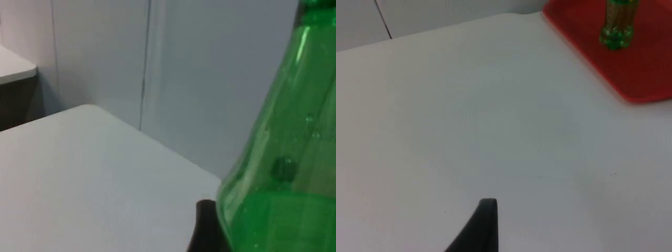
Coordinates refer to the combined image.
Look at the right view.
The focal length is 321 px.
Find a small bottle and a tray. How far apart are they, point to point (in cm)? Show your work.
Small bottle: pixel (616, 23), depth ≈ 58.7 cm
Tray: pixel (645, 69), depth ≈ 58.1 cm
Gap across the image ≈ 9.6 cm
Depth gap = 58.7 - 58.1 = 0.6 cm
Straight-line distance = √(gap across the image² + depth gap²) = √(9.6² + 0.6²) = 9.6 cm
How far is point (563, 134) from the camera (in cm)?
50.5
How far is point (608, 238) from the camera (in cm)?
39.5
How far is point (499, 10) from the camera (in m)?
0.743
